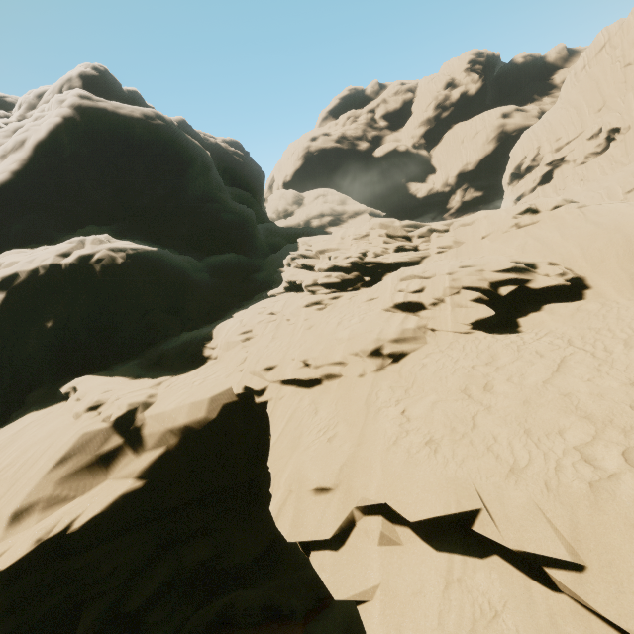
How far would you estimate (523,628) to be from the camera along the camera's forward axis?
126 inches

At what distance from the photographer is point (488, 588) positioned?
3682mm

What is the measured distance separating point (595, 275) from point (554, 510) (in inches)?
369

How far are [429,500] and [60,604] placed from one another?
37.8 ft

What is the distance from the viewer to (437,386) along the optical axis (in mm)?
7516

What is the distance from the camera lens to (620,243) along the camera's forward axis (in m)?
10.0

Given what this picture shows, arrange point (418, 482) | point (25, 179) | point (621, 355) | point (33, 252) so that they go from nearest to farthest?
point (418, 482)
point (621, 355)
point (33, 252)
point (25, 179)

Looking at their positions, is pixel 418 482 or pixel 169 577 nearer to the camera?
pixel 418 482

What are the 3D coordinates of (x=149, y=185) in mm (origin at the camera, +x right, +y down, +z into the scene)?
(-15245, -11917, 28781)

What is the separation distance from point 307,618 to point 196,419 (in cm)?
1013

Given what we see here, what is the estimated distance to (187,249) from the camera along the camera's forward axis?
28219 mm

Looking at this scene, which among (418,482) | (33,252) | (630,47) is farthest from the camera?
(630,47)

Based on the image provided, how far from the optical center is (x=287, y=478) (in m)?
6.46

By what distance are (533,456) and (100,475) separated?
11.4 m

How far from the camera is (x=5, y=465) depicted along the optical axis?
34.0 ft

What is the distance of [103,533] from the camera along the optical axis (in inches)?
345

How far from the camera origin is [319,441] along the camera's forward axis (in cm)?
720

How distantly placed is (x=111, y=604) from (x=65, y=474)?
4054mm

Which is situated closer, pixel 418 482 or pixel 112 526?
pixel 418 482

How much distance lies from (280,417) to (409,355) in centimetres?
425

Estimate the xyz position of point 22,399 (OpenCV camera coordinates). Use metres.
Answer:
(-13.47, 3.78, 14.48)

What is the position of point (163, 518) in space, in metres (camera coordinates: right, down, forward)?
(-4.95, 6.52, 10.26)

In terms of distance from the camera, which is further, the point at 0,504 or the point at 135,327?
the point at 135,327
